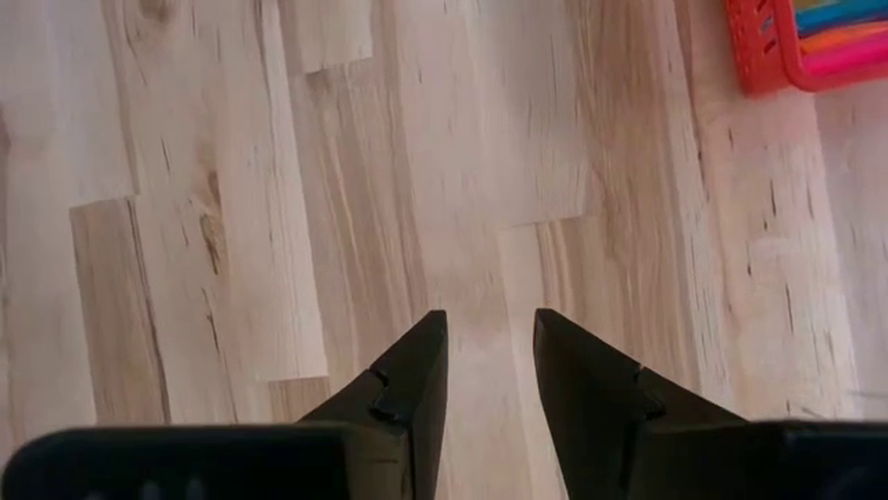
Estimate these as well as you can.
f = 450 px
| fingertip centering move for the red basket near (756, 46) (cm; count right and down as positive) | [10, -7] |
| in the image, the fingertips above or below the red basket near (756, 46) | below |
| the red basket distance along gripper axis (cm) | 8 |
